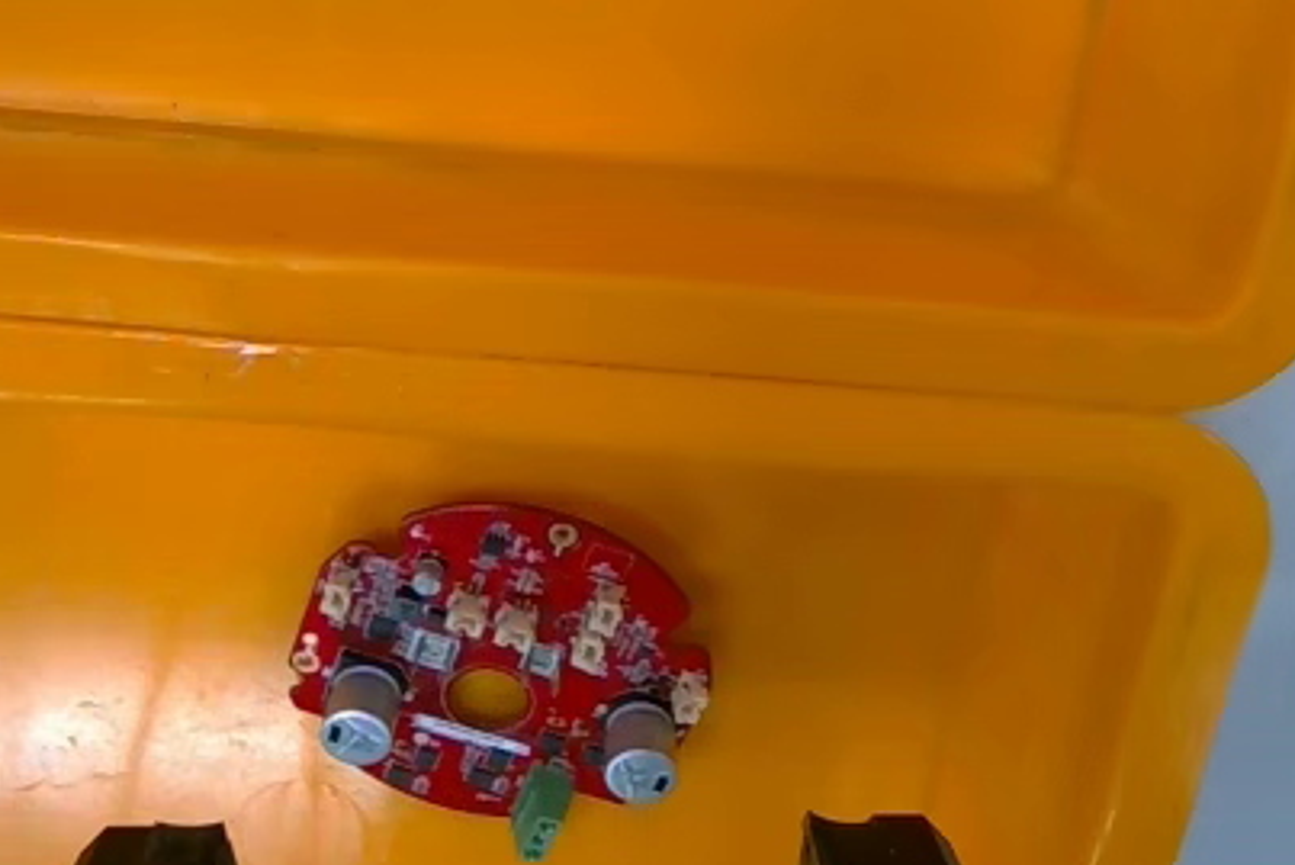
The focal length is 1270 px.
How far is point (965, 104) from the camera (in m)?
0.256
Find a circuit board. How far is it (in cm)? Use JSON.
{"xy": [557, 628], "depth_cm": 27.6}
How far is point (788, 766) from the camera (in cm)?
30.2
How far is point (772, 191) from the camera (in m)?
0.256
